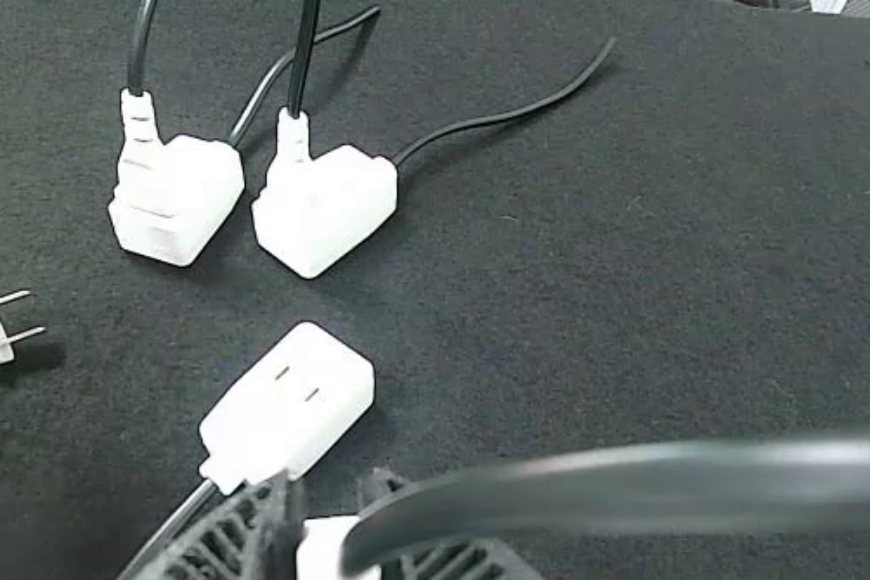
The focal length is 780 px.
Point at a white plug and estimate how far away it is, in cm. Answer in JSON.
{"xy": [179, 189], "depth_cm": 26.5}
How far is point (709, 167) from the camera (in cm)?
30.5
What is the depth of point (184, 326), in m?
0.26
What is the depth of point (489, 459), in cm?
23.5
